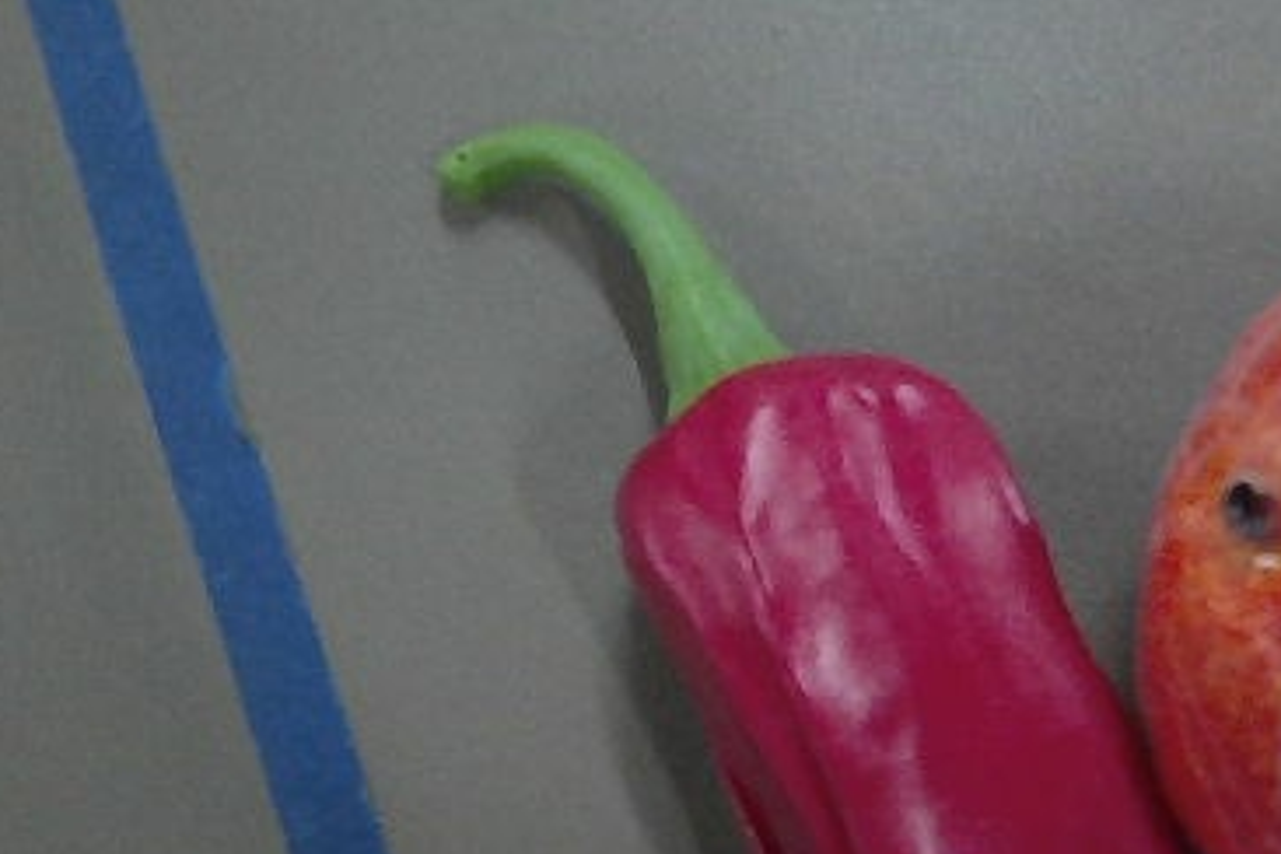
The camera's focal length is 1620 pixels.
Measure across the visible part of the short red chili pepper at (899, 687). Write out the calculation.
Physical size ≈ 3.7 cm
Endpoints: (720, 758), (1072, 619)
Apparent size = sqrt((1072 - 720)^2 + (758 - 619)^2) = 378 px
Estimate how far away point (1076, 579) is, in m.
0.187
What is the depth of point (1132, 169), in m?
0.198
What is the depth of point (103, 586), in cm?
18.1
